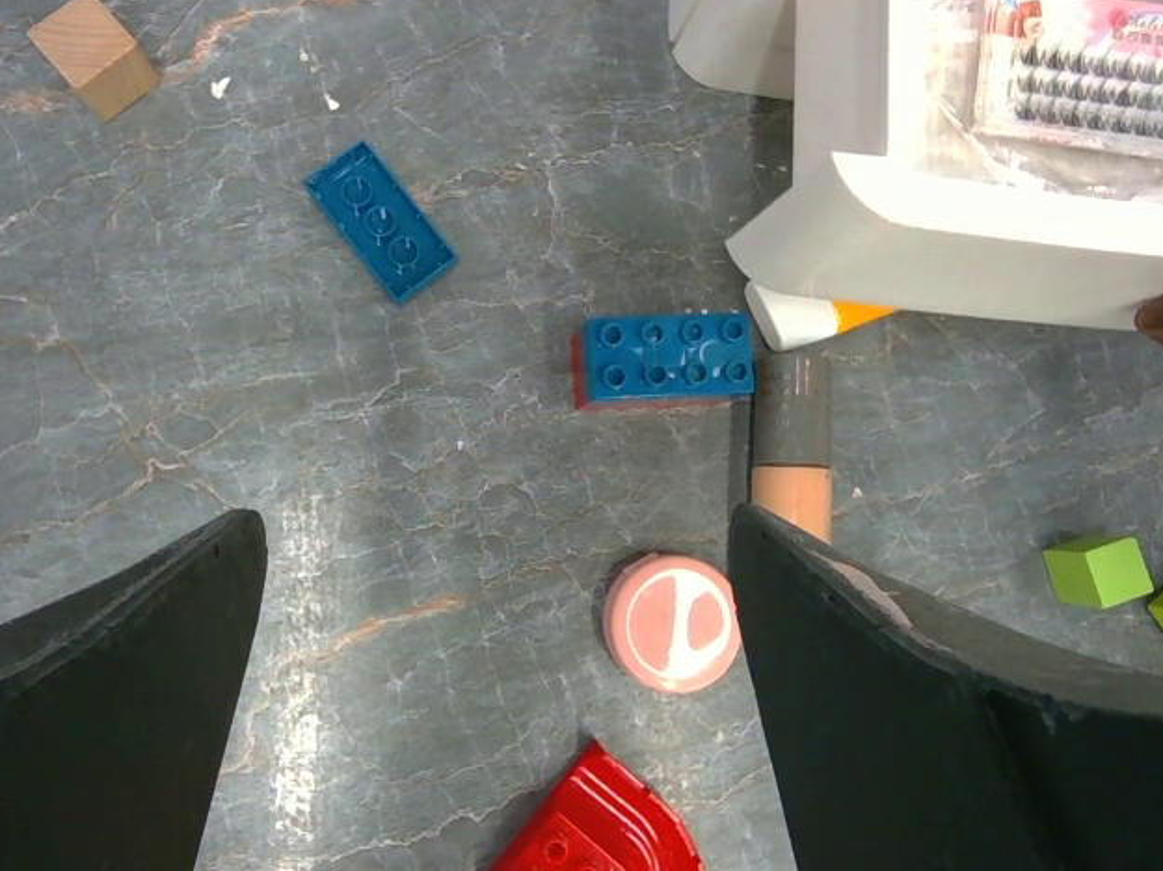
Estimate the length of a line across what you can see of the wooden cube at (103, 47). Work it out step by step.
Actual span ≈ 3.0 cm
Edges: (66, 79), (126, 28)
Apparent span = sqrt((126 - 66)^2 + (79 - 28)^2) = 79 px
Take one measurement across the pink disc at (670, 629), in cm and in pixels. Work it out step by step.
Actual span ≈ 5.5 cm
Edges: (658, 555), (682, 693)
Apparent span = sqrt((682 - 658)^2 + (693 - 555)^2) = 140 px
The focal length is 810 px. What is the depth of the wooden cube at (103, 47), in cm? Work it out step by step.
Distance from the camera = focal length * actual span / apparent span = 810 * 3.0 / 79 = 30.8 cm
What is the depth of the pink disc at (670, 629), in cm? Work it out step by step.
Distance from the camera = focal length * actual span / apparent span = 810 * 5.5 / 140 = 31.8 cm
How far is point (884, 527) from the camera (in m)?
0.35
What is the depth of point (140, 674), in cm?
9.6
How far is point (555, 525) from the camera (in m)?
0.34
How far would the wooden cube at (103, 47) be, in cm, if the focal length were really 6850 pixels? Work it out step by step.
Distance from the camera = focal length * actual span / apparent span = 6850 * 3.0 / 79 = 260.1 cm
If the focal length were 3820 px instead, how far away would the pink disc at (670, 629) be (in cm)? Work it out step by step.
Distance from the camera = focal length * actual span / apparent span = 3820 * 5.5 / 140 = 150.1 cm
